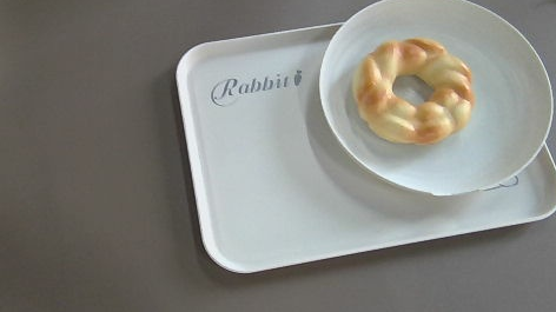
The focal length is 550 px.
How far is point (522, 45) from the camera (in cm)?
48.6
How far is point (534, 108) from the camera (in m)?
0.471
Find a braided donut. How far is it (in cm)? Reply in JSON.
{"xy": [395, 119], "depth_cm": 45.4}
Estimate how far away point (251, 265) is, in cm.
43.7
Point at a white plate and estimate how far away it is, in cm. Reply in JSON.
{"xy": [504, 135], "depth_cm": 47.2}
